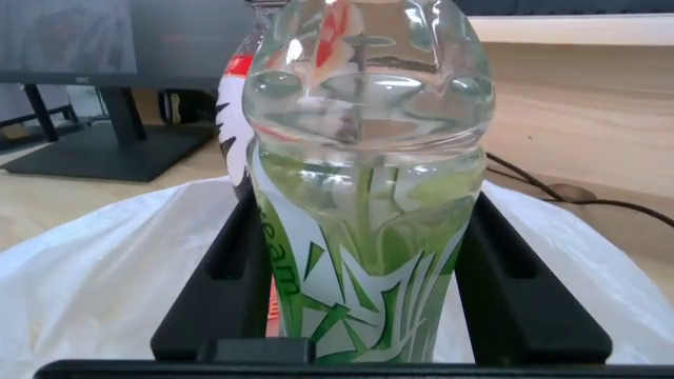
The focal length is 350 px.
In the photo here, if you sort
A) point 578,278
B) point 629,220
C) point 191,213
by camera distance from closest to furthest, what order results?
point 578,278
point 191,213
point 629,220

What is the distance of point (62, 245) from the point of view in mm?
183

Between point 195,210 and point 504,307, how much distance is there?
7.59 inches

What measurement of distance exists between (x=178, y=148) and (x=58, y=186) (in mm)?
148

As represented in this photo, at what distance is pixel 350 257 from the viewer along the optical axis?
0.082 meters

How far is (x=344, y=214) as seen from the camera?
77 millimetres

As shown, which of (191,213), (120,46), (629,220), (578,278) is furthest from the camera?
(120,46)

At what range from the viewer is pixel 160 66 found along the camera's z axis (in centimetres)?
41.3

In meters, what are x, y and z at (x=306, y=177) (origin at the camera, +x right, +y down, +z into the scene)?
(-0.006, -0.003, 0.077)

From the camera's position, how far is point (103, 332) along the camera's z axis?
0.192 m

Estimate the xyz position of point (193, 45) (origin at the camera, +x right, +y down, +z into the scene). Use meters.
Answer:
(-0.162, -0.167, 0.394)

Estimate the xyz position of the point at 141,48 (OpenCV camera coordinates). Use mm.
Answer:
(-233, -172, 413)

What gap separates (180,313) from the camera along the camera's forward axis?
0.240 ft

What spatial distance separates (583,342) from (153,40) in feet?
1.571

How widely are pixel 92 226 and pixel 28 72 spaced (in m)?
0.415

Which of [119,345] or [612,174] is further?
[612,174]

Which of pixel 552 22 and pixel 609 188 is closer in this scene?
pixel 552 22

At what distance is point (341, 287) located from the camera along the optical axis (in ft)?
0.282

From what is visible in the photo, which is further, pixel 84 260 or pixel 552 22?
pixel 552 22

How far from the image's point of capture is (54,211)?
0.380m

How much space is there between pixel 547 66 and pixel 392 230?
35.7 cm

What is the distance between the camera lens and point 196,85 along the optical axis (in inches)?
16.11

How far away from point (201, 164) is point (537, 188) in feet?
1.321
